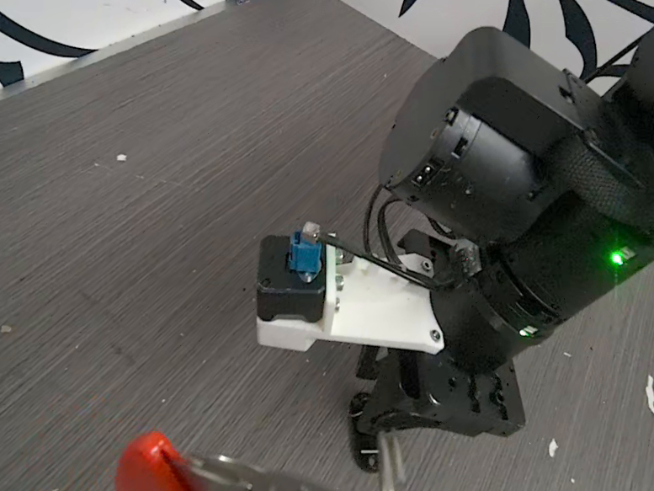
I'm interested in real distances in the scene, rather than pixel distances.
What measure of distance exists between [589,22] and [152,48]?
0.489 m

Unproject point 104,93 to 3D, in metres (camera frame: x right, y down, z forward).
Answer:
(-0.192, -0.127, 0.521)

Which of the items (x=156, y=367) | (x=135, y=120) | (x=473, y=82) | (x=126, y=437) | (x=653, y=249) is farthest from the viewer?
(x=135, y=120)

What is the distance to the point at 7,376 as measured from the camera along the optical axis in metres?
0.347

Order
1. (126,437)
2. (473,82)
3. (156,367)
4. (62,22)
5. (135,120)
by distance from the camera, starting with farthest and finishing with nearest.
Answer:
(62,22) → (135,120) → (156,367) → (126,437) → (473,82)

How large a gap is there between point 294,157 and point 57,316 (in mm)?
232

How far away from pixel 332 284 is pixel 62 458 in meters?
0.180

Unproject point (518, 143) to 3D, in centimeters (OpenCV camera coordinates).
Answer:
(7.3, -3.6, 20.3)

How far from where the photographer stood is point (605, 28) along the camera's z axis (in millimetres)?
624

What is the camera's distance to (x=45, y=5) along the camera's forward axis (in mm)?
524

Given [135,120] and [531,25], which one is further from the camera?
[531,25]

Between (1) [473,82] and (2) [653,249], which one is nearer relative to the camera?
(1) [473,82]

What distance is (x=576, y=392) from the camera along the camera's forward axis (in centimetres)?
41.6

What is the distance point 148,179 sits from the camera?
1.533 feet

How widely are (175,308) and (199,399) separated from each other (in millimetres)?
66

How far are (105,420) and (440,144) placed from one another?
25.2 cm

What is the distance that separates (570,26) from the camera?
0.647 metres

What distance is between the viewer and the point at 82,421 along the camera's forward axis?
1.110 ft

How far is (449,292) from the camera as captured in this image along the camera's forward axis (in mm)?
277

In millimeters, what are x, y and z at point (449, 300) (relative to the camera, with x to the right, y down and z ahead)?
(63, 25, 276)

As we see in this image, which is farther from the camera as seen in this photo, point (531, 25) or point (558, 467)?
point (531, 25)

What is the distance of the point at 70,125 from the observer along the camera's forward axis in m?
0.488

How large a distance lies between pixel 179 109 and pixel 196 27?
0.139 meters
